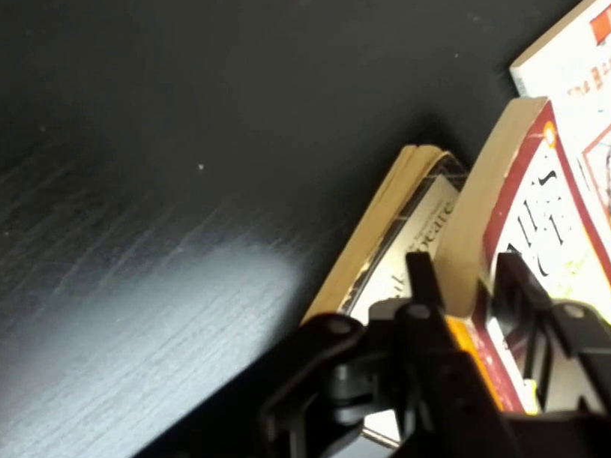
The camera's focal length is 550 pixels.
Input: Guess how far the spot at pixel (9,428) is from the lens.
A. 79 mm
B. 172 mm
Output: B.
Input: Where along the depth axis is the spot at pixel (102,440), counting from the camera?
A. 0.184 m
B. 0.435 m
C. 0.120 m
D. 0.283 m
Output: A.
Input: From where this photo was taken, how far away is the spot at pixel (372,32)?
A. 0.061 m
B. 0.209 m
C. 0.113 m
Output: B.
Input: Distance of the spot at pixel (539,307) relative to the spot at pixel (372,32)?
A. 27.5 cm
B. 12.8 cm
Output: B.
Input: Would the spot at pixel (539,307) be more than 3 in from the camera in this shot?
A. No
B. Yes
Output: B.
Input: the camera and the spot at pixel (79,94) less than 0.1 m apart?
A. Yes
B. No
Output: B.
